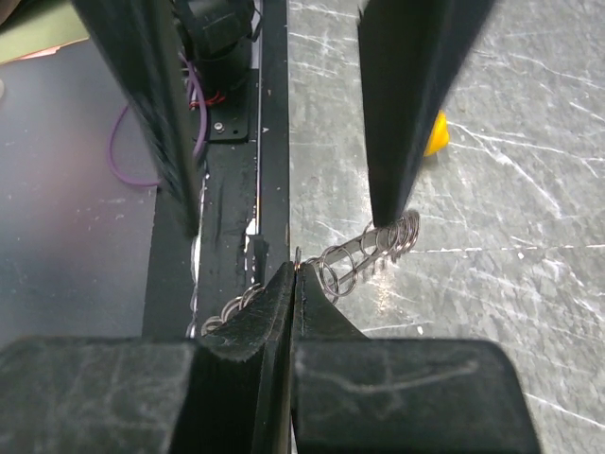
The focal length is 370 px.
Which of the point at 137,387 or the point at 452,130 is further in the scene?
the point at 452,130

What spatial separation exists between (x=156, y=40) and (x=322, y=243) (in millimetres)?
350

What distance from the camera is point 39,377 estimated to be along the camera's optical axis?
3.2 cm

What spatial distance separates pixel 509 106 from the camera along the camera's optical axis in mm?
477

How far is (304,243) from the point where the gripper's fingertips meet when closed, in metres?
0.268

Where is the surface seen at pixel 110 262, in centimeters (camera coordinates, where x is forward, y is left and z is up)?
(41.1, 22.2, -4.1)

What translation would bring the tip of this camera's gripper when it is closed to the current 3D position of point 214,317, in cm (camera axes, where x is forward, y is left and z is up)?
(23.8, 9.4, -7.7)

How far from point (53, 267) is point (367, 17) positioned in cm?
43.7

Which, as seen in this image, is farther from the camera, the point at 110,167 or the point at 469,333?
the point at 110,167

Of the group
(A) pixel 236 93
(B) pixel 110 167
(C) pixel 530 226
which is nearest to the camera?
(C) pixel 530 226

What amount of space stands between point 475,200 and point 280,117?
0.261 metres

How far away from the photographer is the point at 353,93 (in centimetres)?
49.0

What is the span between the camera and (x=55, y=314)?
15.44 inches

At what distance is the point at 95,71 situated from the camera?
508 mm

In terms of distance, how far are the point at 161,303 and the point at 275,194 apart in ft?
0.571

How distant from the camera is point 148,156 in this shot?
1.499 feet

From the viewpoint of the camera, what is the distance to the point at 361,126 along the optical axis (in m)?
0.471

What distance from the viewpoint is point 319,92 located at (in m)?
0.492

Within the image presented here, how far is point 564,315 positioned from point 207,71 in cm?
48.1

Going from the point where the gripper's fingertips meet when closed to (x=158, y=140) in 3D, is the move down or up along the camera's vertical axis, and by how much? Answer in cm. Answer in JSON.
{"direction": "up", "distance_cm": 3.8}

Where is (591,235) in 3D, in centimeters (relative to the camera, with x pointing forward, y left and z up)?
(41.4, -31.7, -1.1)

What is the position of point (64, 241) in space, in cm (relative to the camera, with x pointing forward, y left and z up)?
(42.1, 28.0, -1.9)

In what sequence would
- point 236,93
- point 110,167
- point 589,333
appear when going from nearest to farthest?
point 589,333 < point 110,167 < point 236,93

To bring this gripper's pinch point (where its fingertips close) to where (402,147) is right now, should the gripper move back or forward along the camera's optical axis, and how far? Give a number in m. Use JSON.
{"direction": "back", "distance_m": 0.047}

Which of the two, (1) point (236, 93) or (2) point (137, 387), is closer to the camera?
(2) point (137, 387)

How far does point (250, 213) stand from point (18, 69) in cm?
40.3

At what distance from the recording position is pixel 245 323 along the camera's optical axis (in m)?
0.086
